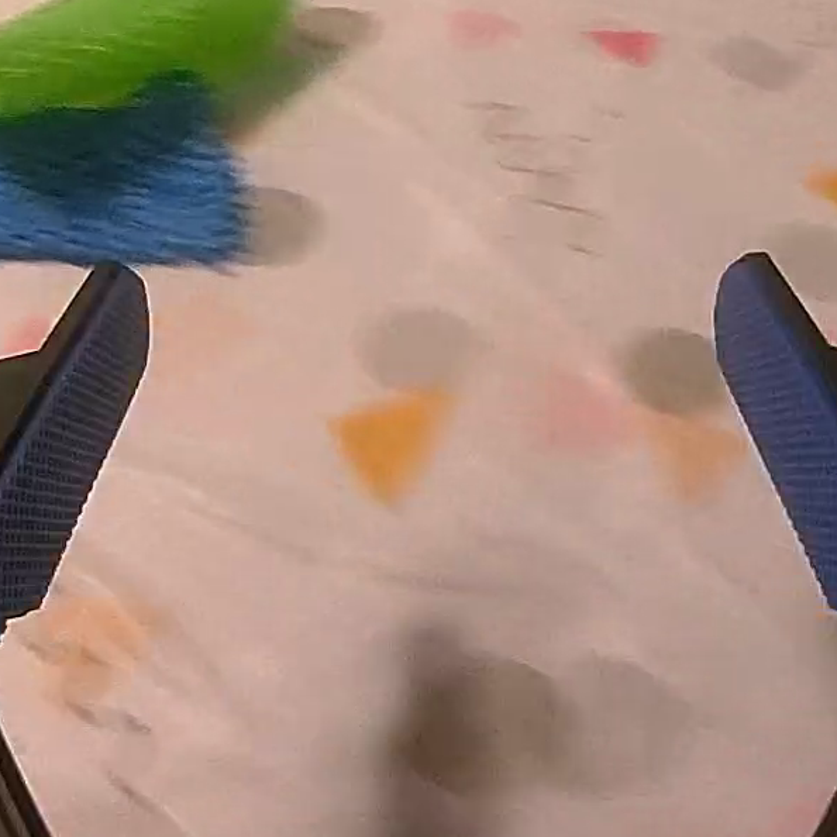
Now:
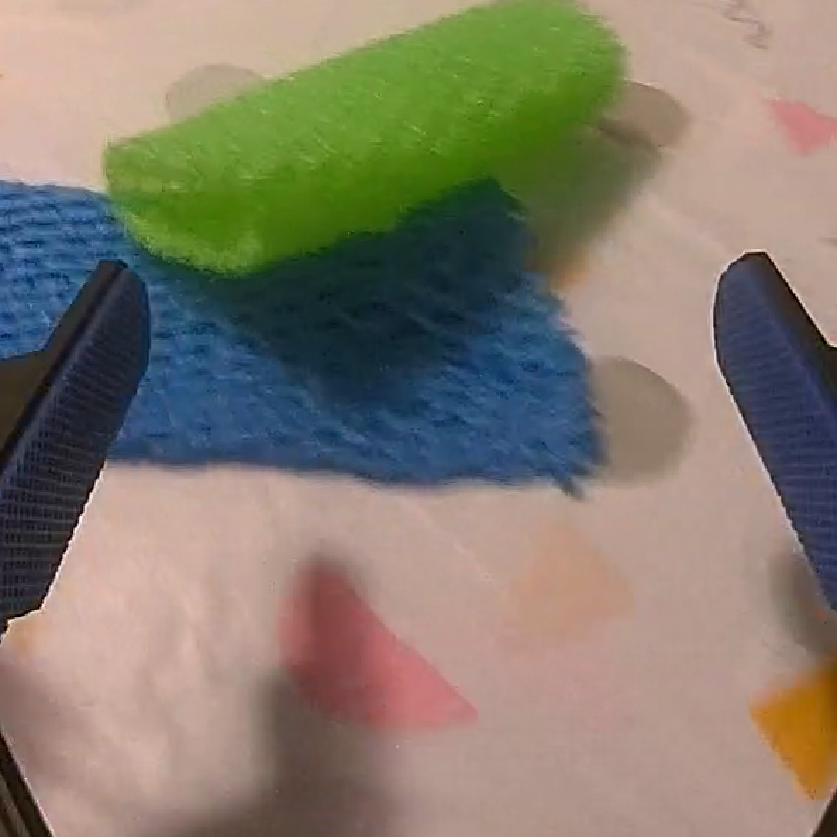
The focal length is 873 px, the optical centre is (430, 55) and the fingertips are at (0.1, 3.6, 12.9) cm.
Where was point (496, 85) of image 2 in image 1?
[177, 0]
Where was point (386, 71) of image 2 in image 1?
out of view
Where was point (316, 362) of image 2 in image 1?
[47, 189]
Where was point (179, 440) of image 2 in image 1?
out of view
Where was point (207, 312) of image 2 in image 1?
out of view
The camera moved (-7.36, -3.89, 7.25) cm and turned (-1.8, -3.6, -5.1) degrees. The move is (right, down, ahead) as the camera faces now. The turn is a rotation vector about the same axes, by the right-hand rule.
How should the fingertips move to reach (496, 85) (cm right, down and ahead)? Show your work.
Match in image 1: (177, 0)
Lens distortion: small
Corrected for the turn = (177, 0) rotated by (1.8, 3.6, 5.1) degrees = (242, -46)
Disparity in x = 242 - 496 = -254 px
Pixels from centre = 242 - 430 = -188 px
Depth = (focal length × move right - pixels from centre × move ahead) / disparity = (873 × (-7.36) - (-188) × 7.25) / (-254) = (-6425.28 - (-1363)) / (-254) = -5062.28 / (-254) = 19.9 cm
Right of the camera = (x - centre x) × depth / focal length = (496 - 430) × 19.9 / 873 = 1.5 cm
Down from the camera = (y - centre y) × depth / focal length = (85 - 55) × 19.9 / 873 = 0.7 cm
From the fingertips = (right, down, depth) - fingertips = (1.5, 0.7, 19.9) - (0.1, 3.6, 12.9) = (1.4, -2.9, 7.0) cm
Between the fingers? no
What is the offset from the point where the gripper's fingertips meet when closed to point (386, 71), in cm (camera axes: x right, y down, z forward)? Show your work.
Match in image 1: out of view, so can't triangulate
Depth by eye ≈ 18.9 cm
Right of the camera = (x - centre x) × depth / focal length = (386 - 430) × 18.9 / 873 = -1.0 cm
Down from the camera = (y - centre y) × depth / focal length = (71 - 55) × 18.9 / 873 = 0.3 cm
From the fingertips = (right, down, depth) - fingertips = (-1.0, 0.3, 18.9) - (0.1, 3.6, 12.9) = (-1.1, -3.3, 6.0) cm
Between the fingers? no
